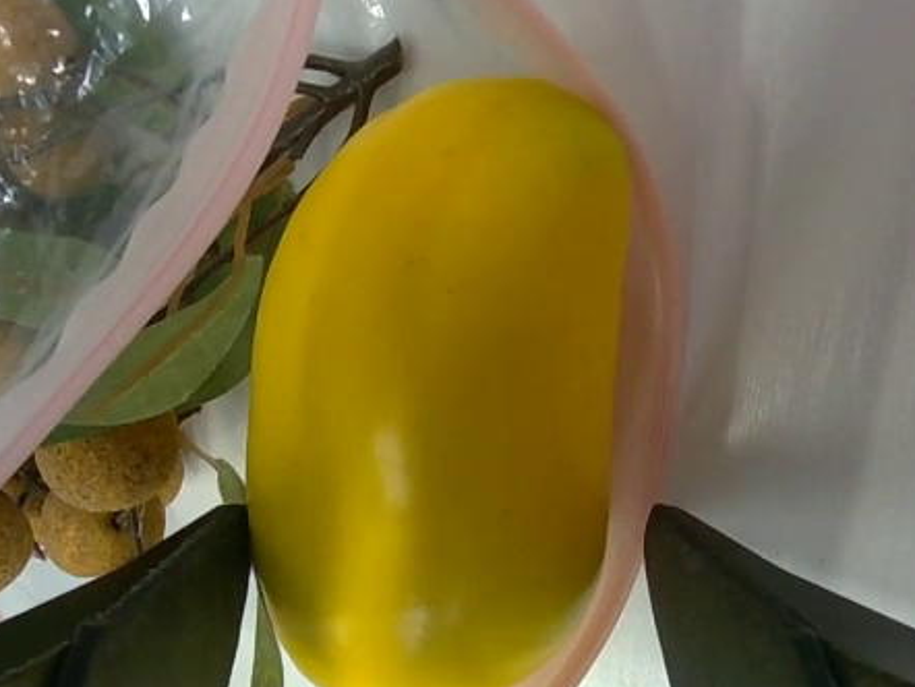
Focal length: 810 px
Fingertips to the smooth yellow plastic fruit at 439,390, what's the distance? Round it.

About 5 cm.

